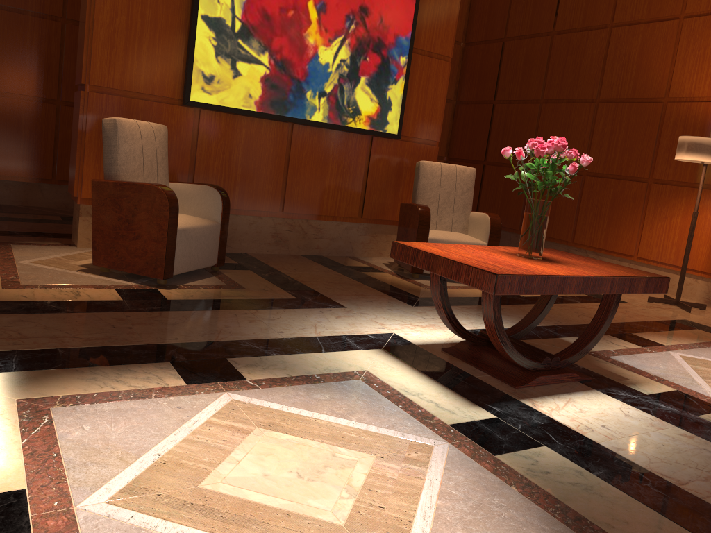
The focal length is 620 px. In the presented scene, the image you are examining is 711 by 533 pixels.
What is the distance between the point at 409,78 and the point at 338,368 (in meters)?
3.67

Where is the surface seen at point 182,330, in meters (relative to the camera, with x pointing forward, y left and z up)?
(2.91, 0.82, -0.42)

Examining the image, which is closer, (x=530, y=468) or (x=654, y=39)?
(x=530, y=468)

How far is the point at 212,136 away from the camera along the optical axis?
4818 millimetres

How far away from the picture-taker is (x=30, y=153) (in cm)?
612

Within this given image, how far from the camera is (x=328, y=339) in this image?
3061mm

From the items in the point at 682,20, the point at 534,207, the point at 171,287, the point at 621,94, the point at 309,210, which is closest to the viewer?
the point at 534,207

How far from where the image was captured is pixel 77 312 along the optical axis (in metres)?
2.96

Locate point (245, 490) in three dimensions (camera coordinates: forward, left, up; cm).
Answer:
(163, 29, -66)

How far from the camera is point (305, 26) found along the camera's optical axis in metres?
4.98

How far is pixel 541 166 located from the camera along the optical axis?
2.87 meters

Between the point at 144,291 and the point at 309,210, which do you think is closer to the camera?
the point at 144,291

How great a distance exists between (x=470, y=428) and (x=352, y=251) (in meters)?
3.59

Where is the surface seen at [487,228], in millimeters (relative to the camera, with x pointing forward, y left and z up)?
(5133, -1098, 110)

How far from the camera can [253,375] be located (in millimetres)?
2449

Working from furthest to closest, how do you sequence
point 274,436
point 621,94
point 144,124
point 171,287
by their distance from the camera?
1. point 621,94
2. point 144,124
3. point 171,287
4. point 274,436

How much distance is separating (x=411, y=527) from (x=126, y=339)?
162 cm

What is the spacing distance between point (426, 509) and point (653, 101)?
576cm

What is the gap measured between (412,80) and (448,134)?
127 inches

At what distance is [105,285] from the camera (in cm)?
353

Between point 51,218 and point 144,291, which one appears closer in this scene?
point 144,291

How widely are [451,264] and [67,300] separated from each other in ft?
6.42

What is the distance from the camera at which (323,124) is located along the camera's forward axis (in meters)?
5.22
